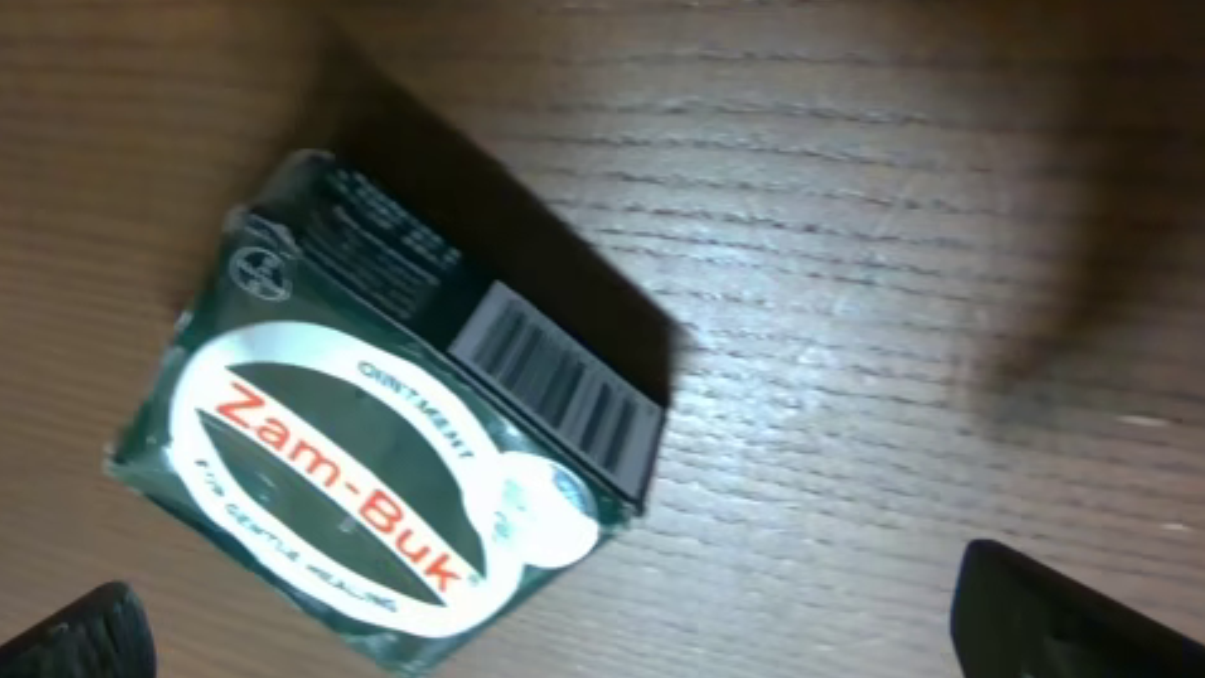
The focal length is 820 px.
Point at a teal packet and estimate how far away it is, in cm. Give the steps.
Pixel: (389, 437)
Edge pixels: (201, 293), (576, 562)
Span in pixels = sqrt((576 - 201)^2 + (562 - 293)^2) = 462 px
Physical span ≈ 6.0 cm
Depth = focal length * physical span / span in pixels = 820 * 6.0 / 462 = 10.6 cm
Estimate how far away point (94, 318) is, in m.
0.151
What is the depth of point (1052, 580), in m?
0.081
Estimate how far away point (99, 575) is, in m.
0.200
